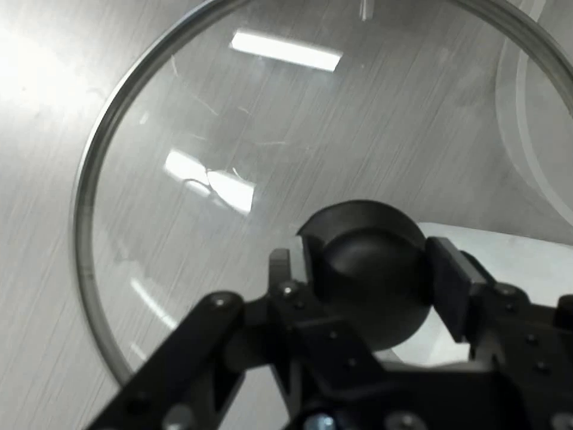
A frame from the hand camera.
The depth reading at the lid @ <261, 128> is 33.7 cm.
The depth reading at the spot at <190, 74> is 32.5 cm.
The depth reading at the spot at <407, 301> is 15.3 cm.
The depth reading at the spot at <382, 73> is 33.5 cm.
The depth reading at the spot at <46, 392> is 37.5 cm.
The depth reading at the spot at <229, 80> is 32.8 cm.
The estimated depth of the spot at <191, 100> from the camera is 32.9 cm.
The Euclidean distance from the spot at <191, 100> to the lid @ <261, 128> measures 5.6 cm.
